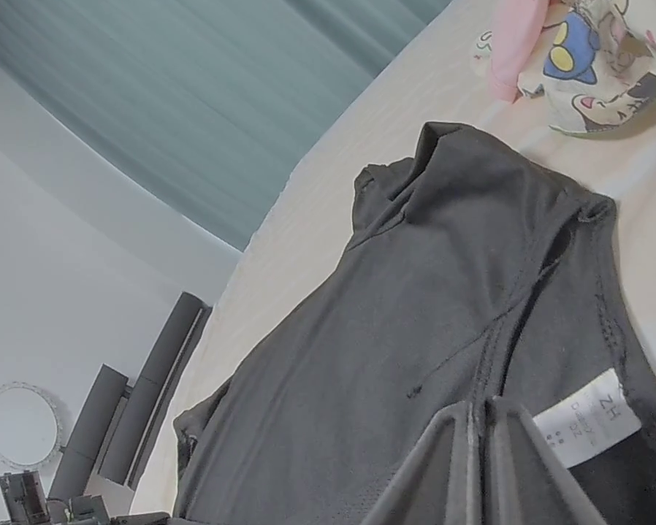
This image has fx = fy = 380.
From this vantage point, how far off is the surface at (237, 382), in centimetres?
about 49.1 centimetres
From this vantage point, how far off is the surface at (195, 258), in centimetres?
about 267.1 centimetres
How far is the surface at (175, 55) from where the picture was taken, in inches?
about 71.4 inches
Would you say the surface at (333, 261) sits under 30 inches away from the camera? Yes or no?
yes
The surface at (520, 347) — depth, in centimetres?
about 13.7 centimetres
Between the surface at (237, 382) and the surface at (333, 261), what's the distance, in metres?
about 0.205 metres
